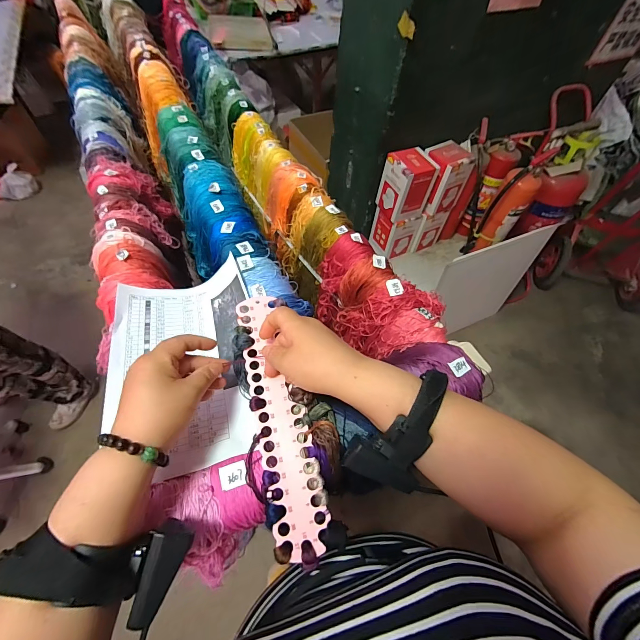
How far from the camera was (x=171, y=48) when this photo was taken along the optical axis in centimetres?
139.1

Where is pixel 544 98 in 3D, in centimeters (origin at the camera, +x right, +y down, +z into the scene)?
(93.8, -92.2, 133.6)

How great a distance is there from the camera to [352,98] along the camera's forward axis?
1.269 metres

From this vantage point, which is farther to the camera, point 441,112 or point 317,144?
point 317,144

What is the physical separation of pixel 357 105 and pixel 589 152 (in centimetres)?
106.8

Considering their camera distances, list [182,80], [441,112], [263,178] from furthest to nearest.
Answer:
1. [441,112]
2. [182,80]
3. [263,178]

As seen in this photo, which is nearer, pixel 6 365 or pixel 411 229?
pixel 6 365

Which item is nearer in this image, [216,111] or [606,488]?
[606,488]

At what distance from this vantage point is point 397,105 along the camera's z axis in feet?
3.594

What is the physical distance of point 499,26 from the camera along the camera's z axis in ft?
3.432

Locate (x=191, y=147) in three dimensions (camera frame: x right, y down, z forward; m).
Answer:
(-0.266, -0.355, 0.658)

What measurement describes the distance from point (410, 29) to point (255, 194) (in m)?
0.643

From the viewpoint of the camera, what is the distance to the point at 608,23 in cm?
125.5

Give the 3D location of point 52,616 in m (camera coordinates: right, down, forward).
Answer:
(-0.182, 0.202, 0.207)

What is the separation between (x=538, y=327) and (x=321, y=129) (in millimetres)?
1545

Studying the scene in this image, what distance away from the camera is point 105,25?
1.333 metres

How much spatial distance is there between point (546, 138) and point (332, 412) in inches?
66.82

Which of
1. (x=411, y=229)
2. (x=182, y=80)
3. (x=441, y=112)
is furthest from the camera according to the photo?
(x=411, y=229)

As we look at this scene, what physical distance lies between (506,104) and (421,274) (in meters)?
0.723

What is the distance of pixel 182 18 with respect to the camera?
1246 mm

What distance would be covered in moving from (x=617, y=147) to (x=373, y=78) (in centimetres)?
179.8

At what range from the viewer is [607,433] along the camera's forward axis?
1.475m

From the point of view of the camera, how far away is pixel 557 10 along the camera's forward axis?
1103 mm
